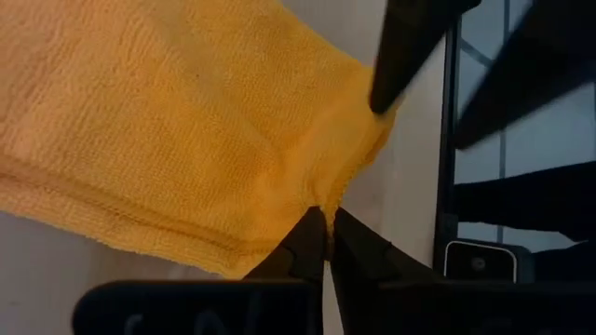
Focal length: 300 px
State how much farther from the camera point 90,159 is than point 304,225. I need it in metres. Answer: 0.022 m.
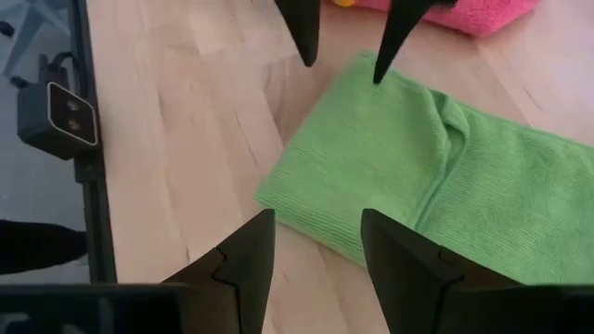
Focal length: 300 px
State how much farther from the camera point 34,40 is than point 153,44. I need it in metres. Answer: 1.130 m.
